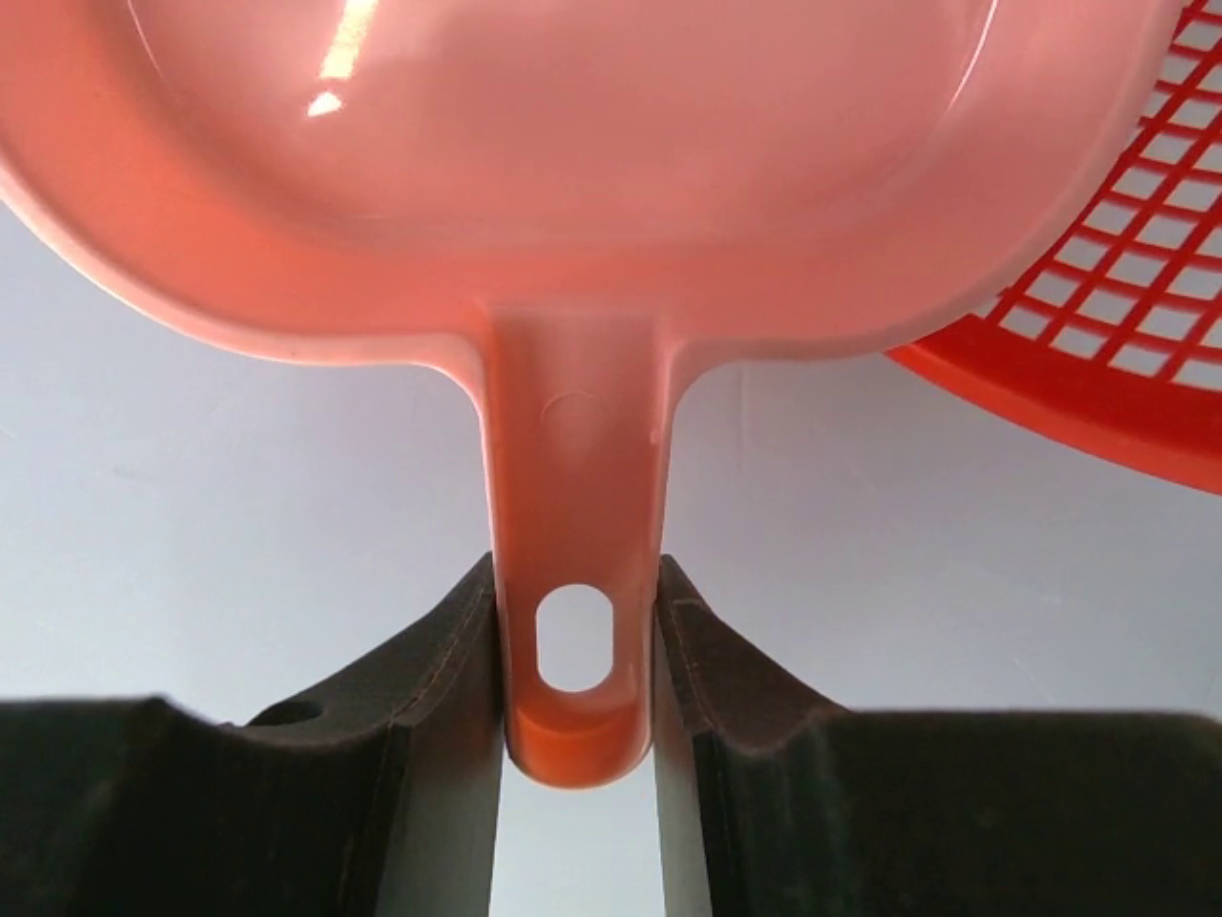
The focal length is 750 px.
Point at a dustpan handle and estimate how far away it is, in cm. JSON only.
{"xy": [575, 381], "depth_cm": 9.9}
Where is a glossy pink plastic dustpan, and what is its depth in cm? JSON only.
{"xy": [569, 205], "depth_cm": 11.4}
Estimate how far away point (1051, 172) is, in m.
0.093
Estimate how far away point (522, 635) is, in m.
0.116
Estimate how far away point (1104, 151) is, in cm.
8.9
